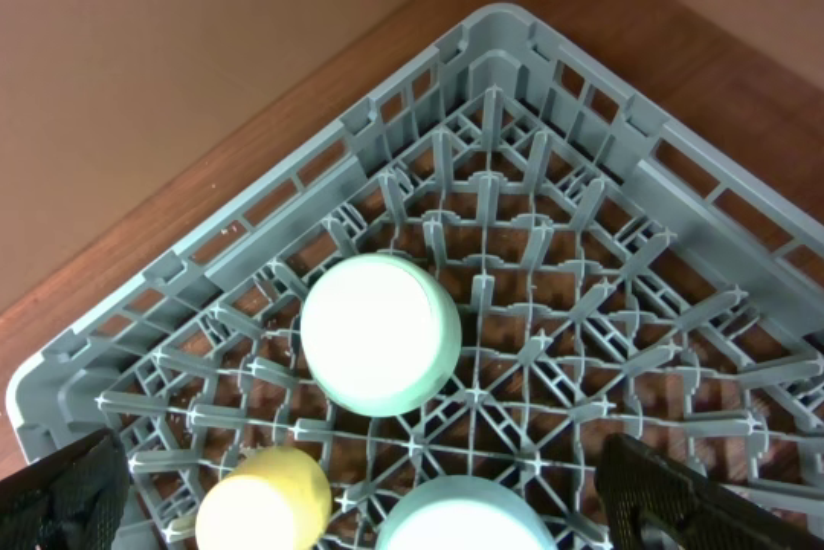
The distance from the fingertips to the grey rack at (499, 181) is 34.9 centimeters.
